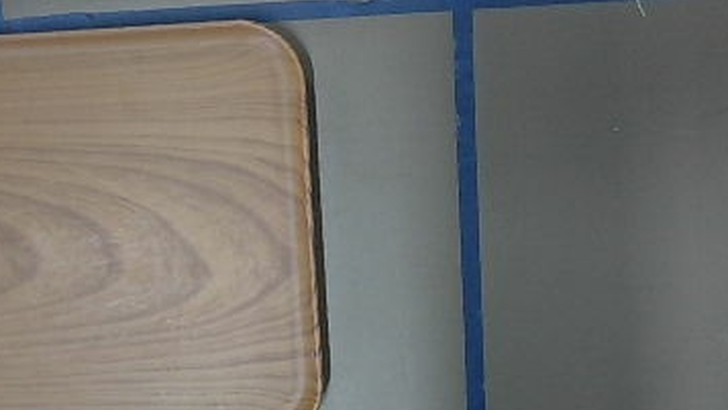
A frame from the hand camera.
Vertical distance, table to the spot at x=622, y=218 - 0.00m.
